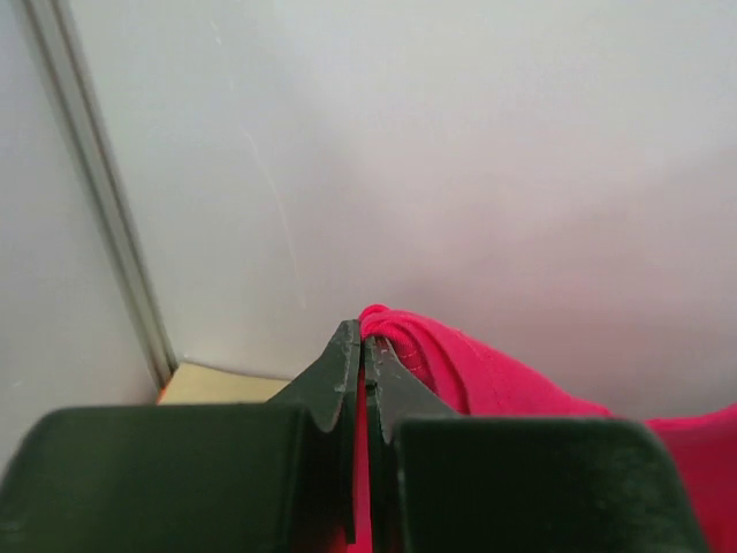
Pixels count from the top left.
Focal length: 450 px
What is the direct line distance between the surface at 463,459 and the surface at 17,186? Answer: Around 51.5 cm, point to point.
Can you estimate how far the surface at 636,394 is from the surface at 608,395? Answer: ~3.9 cm
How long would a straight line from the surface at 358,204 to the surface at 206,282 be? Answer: Roughly 25.4 cm.
